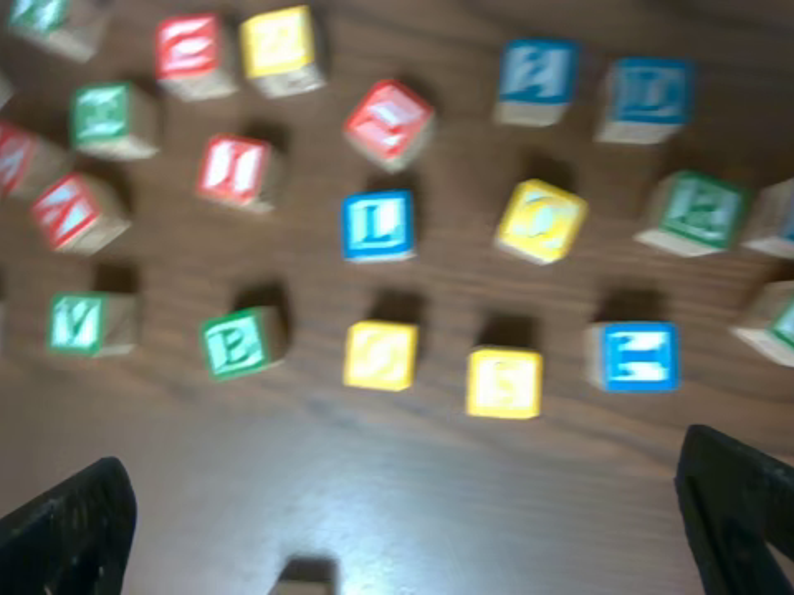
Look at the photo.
Based on the image, should the gripper go right or left to steer clear of the yellow cube at column 505, row 369?
A) left B) right
A
After the gripper moves 200 mm in its pointing direction, are the fingertips beyond the point level with the yellow cube at column 505, row 369?
A) No B) Yes
B
